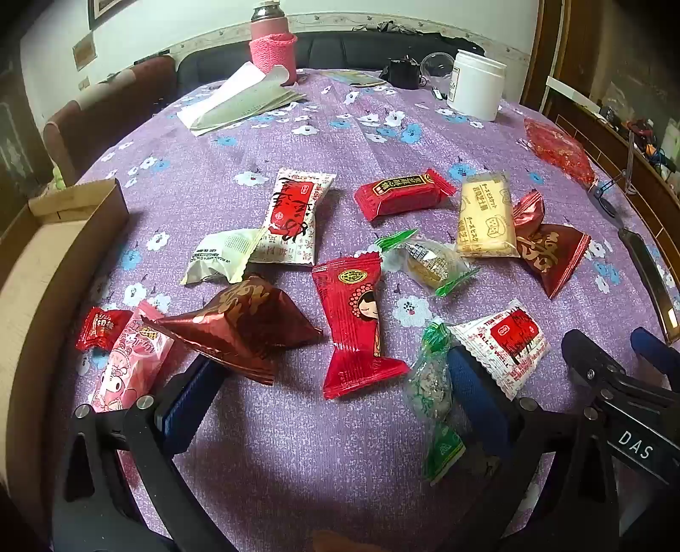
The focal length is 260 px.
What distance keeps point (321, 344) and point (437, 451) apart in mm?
71

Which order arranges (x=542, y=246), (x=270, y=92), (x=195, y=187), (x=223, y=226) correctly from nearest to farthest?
(x=542, y=246) < (x=223, y=226) < (x=195, y=187) < (x=270, y=92)

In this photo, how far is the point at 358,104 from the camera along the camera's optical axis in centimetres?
28.0

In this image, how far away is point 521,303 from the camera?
0.127 m

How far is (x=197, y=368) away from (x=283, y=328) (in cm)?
4.0

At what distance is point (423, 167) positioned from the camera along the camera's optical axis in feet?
0.664

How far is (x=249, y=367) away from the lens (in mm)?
89

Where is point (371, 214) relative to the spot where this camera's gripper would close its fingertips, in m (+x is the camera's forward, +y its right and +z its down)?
(0.028, 0.022, -0.074)

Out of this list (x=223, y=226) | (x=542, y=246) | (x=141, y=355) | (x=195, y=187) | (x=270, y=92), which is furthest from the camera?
(x=270, y=92)

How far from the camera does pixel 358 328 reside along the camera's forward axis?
102mm

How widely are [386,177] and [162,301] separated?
0.177 metres

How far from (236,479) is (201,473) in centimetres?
1.7

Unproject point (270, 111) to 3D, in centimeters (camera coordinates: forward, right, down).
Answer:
(29.3, -9.0, -22.4)

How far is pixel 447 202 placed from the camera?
0.175 metres

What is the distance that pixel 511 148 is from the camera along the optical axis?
9.72 inches

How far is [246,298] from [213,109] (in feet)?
0.989

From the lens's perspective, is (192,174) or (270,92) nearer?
(192,174)

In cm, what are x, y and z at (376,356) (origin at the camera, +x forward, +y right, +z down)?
(9.5, 1.5, 3.0)

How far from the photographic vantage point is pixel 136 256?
0.485ft

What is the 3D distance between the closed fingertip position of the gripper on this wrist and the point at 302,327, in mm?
26

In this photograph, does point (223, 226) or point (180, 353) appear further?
point (223, 226)

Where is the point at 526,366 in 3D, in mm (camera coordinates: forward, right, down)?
(88, 83, 39)

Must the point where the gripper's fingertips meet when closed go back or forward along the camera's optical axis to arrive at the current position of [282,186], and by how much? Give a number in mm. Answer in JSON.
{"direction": "forward", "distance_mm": 22}

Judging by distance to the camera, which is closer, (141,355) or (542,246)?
(141,355)

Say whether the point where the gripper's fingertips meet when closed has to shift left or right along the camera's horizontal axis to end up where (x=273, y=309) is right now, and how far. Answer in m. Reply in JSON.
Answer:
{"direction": "left", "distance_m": 0.025}

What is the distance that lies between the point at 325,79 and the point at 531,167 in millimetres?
354

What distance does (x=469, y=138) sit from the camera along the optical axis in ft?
0.810
